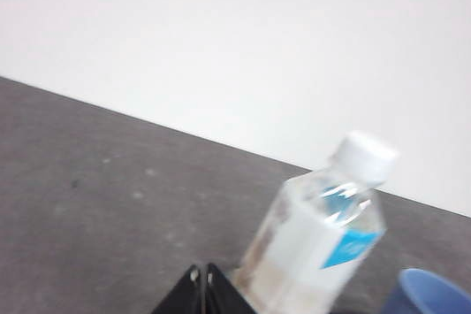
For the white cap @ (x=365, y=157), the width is 3.0 centimetres.
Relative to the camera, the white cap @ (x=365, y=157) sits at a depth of 21.8 centimetres.
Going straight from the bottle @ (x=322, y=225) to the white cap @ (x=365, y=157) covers 4.4 centimetres.
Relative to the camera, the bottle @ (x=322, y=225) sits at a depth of 22.0 centimetres.
